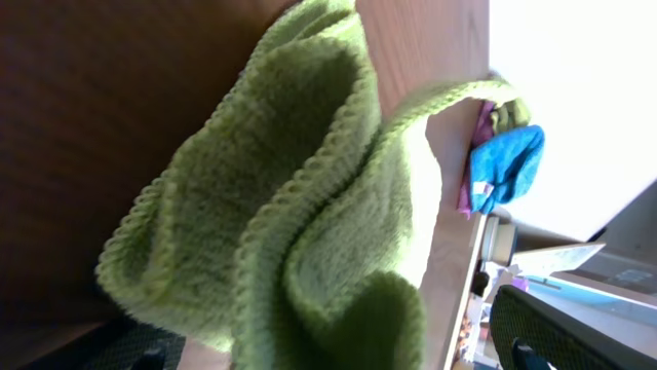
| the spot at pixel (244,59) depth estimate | 4 in |
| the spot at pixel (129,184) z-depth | 3 in |
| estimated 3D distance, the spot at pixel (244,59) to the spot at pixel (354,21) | 2 in |
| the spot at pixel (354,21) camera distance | 5 in |
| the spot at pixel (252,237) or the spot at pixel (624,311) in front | The spot at pixel (252,237) |
